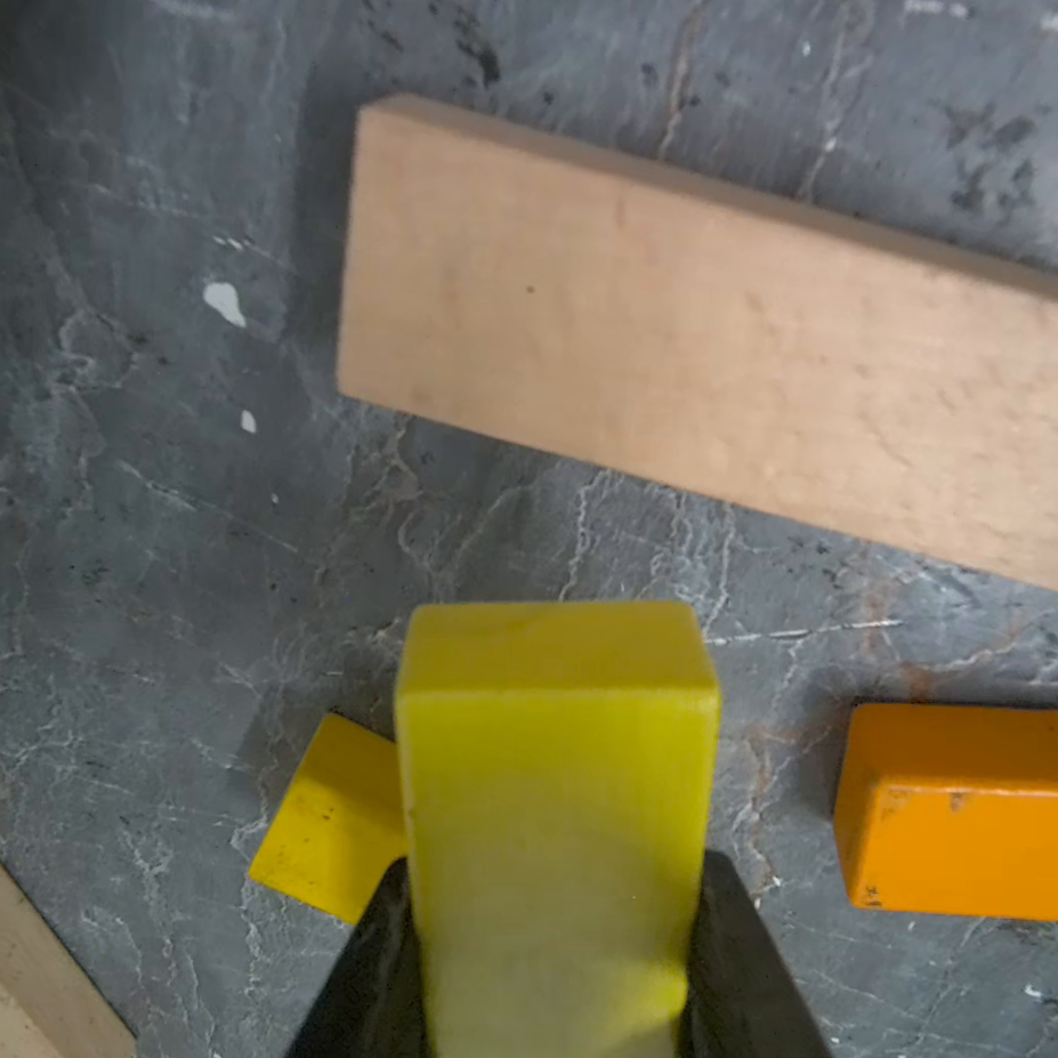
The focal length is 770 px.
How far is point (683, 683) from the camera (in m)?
0.07
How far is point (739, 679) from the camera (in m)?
0.12
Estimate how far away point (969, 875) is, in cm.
11.2
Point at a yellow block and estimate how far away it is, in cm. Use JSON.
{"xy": [558, 705], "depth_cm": 6.7}
